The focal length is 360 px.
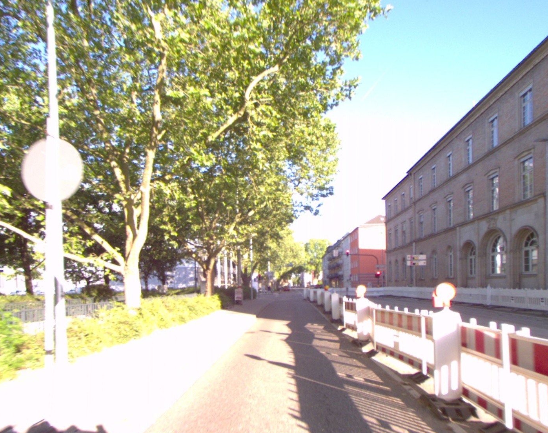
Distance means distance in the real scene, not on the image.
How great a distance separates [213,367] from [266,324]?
8.31m

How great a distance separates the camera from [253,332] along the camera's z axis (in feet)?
42.5

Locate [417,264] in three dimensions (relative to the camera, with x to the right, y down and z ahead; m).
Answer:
(13.84, 4.86, 35.28)

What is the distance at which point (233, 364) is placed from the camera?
7455 mm

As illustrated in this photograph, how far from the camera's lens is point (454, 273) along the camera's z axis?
30532 mm

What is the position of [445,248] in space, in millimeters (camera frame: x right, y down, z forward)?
(14928, 3073, 32228)

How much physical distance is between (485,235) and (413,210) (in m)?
16.1

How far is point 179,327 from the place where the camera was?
42.3 ft

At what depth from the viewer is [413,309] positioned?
21376 millimetres

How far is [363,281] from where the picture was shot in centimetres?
6748

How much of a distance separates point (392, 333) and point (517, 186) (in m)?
20.8

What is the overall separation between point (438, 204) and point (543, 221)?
14.3 metres

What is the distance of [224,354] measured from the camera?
8.64m

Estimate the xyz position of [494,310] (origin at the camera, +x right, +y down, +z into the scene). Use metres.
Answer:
(11.74, 5.08, 19.14)

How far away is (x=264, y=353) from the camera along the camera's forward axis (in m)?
8.67

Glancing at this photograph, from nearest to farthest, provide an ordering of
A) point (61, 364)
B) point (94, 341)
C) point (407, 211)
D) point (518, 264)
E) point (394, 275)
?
point (61, 364) → point (94, 341) → point (518, 264) → point (407, 211) → point (394, 275)

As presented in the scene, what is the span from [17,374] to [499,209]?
27.2 m

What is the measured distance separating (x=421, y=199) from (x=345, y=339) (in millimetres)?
31422

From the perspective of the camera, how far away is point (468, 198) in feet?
95.6

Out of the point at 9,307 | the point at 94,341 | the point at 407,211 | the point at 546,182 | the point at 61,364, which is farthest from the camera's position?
the point at 407,211

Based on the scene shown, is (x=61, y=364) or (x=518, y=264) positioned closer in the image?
(x=61, y=364)

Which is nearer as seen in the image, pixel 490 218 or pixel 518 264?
pixel 518 264

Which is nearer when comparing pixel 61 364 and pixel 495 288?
pixel 61 364
